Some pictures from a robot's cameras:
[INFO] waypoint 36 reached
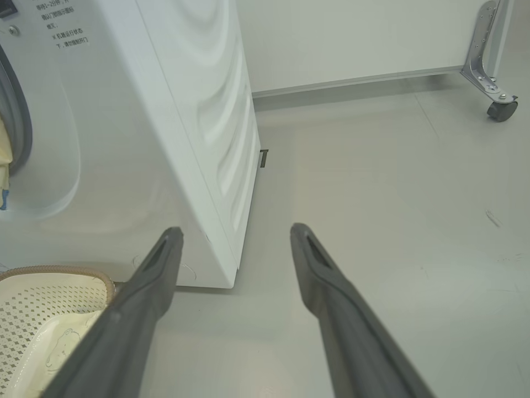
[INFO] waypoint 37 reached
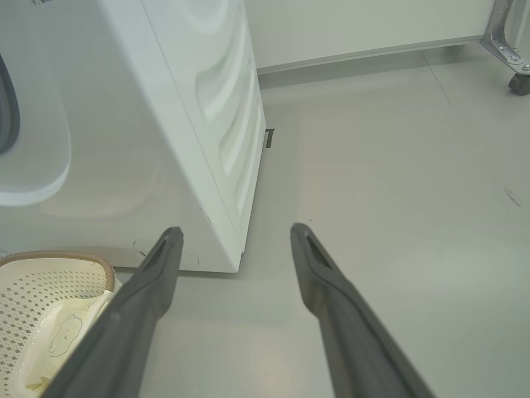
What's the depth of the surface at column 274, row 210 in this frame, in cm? Approximately 56.4 centimeters.
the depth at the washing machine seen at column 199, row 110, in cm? Approximately 31.0 centimeters.
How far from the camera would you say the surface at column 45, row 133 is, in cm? Approximately 27.0 centimeters.
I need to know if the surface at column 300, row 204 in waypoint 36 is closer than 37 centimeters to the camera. No.
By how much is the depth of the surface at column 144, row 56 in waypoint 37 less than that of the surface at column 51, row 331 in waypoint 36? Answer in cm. 25.0 centimeters.
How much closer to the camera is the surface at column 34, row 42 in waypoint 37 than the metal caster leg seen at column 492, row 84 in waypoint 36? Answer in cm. 55.6 centimeters.
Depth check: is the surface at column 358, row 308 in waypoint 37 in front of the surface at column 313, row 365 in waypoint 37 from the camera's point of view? Yes.
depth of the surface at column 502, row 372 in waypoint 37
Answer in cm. Approximately 33.9 centimeters.
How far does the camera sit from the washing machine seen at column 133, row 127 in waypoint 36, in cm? Approximately 23.6 centimeters.
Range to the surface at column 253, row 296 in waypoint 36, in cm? Approximately 48.4 centimeters.
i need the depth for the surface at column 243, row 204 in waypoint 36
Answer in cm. Approximately 54.2 centimeters.
